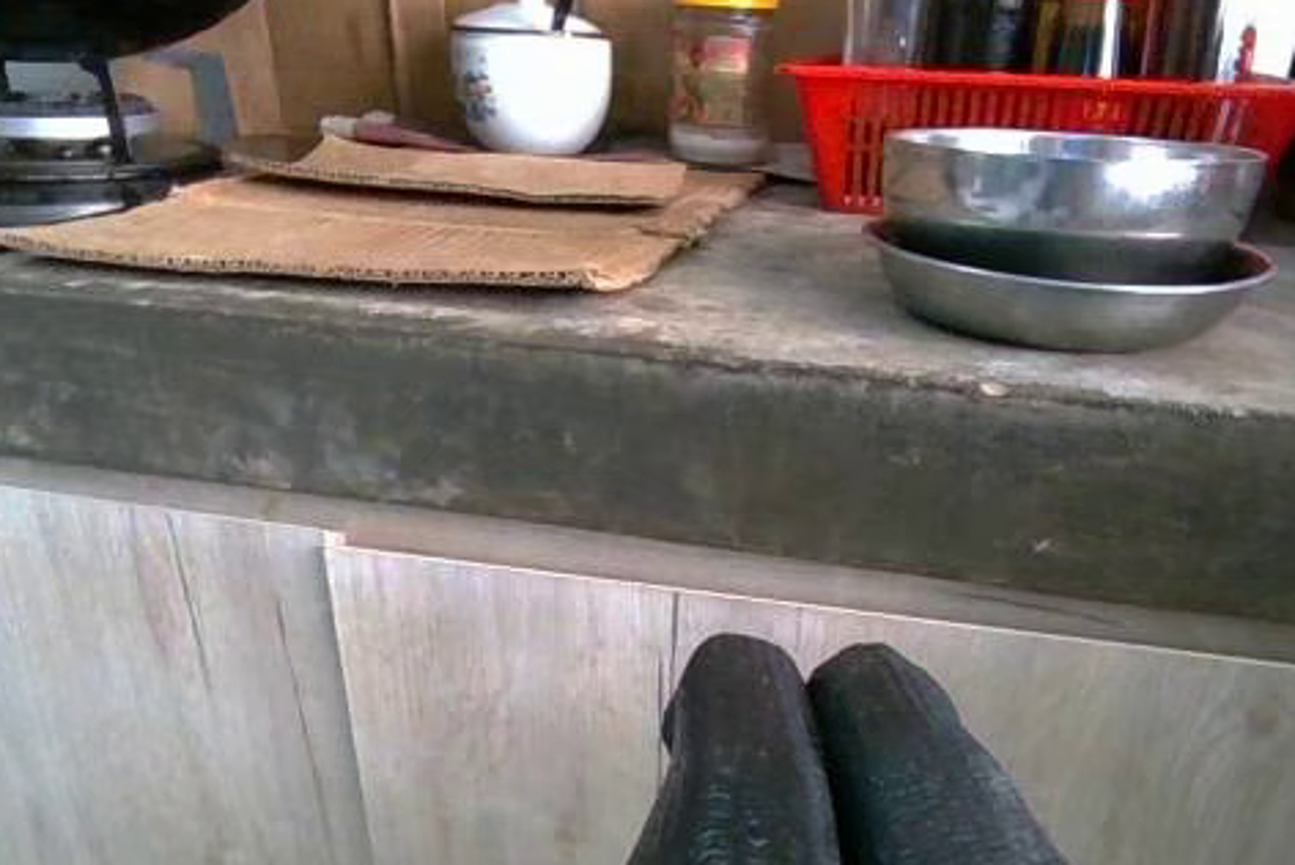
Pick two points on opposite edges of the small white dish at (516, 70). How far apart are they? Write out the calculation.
True span ≈ 11.2 cm
Endpoints: (454, 70), (610, 70)
Span in pixels = 610 - 454 = 156 px
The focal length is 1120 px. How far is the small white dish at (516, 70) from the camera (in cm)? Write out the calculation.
Depth = focal length · true span / span in pixels = 1120 · 11.2 / 156 = 80.4 cm
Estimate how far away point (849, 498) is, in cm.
40.3
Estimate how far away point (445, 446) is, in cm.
43.0
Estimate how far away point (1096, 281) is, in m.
0.402
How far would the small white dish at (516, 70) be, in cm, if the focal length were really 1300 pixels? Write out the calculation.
Depth = focal length · true span / span in pixels = 1300 · 11.2 / 156 = 93.3 cm
